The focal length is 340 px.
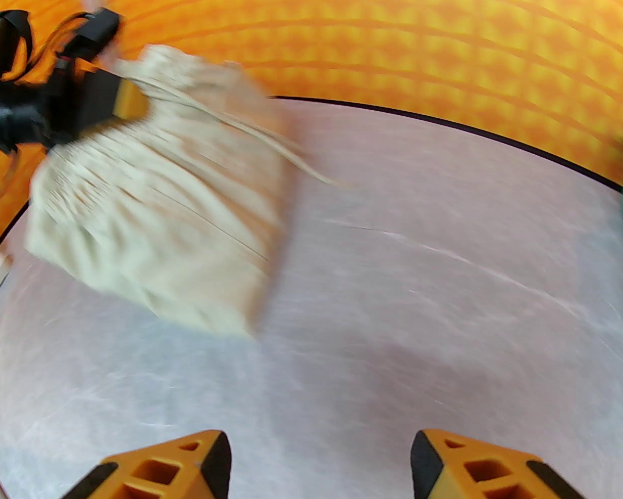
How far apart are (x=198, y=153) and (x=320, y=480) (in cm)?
26.0

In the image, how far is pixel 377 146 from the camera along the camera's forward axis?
41.7 cm

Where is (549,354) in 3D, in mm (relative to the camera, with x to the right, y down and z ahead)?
(199, 84, 217)

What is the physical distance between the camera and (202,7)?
0.438 metres

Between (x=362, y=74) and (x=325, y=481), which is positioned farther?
(x=362, y=74)

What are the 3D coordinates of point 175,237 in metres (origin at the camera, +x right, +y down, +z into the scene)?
(-0.099, -0.009, 0.235)

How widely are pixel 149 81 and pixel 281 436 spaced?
11.79 inches

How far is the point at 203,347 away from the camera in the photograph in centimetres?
26.0

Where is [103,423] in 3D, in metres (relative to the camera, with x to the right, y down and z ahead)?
(-0.180, 0.146, 0.217)

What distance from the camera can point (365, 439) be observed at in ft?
0.662

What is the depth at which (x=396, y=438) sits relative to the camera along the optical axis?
19.9 centimetres

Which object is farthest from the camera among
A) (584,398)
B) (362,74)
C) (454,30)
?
(362,74)

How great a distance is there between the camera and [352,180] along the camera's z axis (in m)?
0.375

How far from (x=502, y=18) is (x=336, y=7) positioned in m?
0.226

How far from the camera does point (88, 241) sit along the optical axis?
21.5cm

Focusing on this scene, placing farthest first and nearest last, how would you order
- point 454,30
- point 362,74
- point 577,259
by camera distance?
point 362,74 > point 454,30 > point 577,259

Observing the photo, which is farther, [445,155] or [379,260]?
[445,155]

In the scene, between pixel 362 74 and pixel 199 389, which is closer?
pixel 199 389

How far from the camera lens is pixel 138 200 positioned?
0.742 ft

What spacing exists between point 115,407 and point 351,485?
0.202m

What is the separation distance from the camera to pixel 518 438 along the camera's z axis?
0.593 ft

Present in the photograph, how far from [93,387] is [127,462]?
0.250m

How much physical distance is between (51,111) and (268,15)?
0.371 metres
